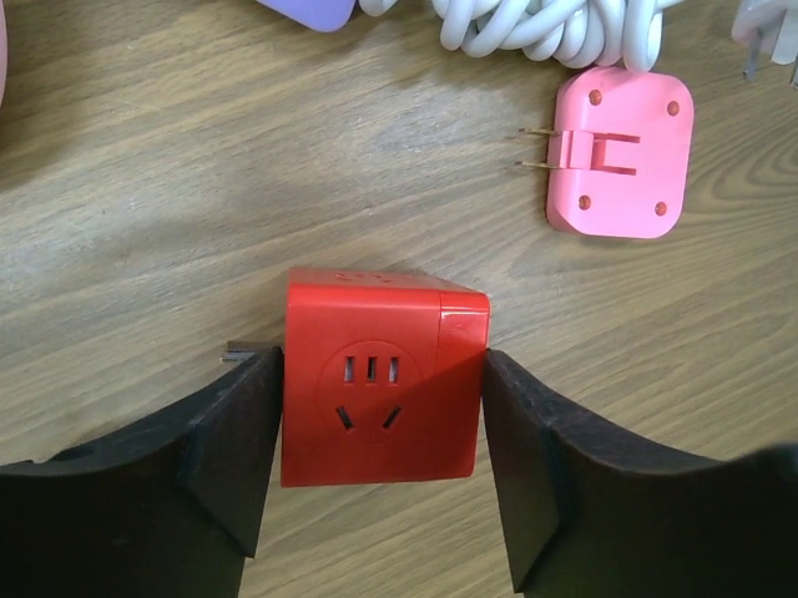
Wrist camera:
Operator: If you were moving the white plug at column 766, row 24 instead, would you move it left or right, as the camera sees it, to put it dead centre?
(A) right
(B) left
Robot: B
Operator: If the small pink plug at column 619, row 146 rolls and bumps the white plug at column 766, row 24, does the white plug at column 766, row 24 get pushed right or left as the camera sees it?
(A) left
(B) right
Robot: B
Operator: Adding atmospheric haze in post, where far objects fade toward gray, which of the red cube plug at column 387, row 348 or the small pink plug at column 619, row 146 would keep more of its original color?
(A) the red cube plug
(B) the small pink plug
Robot: A
Operator: Printed on a clear overhead transparency and flipped over, which side of the red cube plug at column 387, row 348 would the small pink plug at column 619, row 146 show up on, left or right?
(A) left
(B) right
Robot: A
Operator: Suppose one were moved onto the camera's line of sight to the other, both keeping their distances. Which of the red cube plug at column 387, row 348 or the small pink plug at column 619, row 146 would do the blocking?
(A) the small pink plug
(B) the red cube plug
Robot: B
